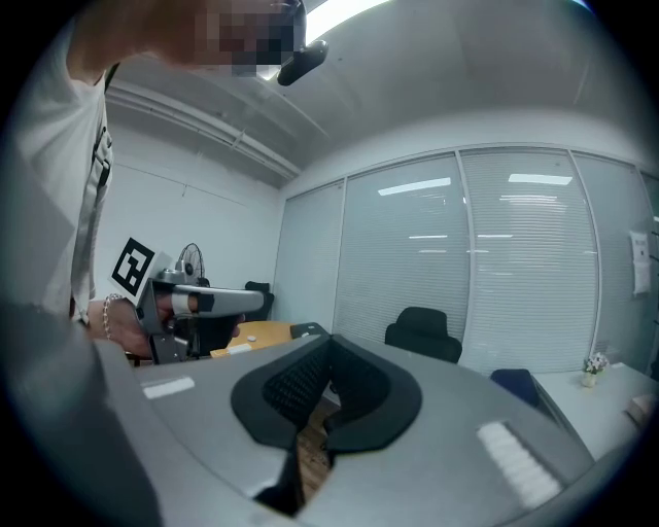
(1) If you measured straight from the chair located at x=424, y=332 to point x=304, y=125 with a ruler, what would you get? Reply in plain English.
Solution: The distance is about 318.0 cm.
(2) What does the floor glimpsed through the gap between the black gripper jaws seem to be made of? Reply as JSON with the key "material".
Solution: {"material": "wood"}
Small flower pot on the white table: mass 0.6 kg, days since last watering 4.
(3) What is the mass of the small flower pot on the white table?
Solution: The small flower pot has a mass of 0.6 kg.
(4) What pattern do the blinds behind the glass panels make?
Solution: Thin horizontal lines
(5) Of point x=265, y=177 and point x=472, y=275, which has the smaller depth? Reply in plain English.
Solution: I'd say point x=472, y=275.
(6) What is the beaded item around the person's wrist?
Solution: It is a bracelet.
